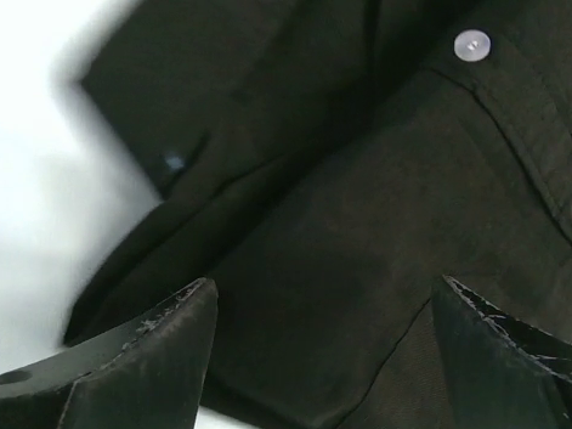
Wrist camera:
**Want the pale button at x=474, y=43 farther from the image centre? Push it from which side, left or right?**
left

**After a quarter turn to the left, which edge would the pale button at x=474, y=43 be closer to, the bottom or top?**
top

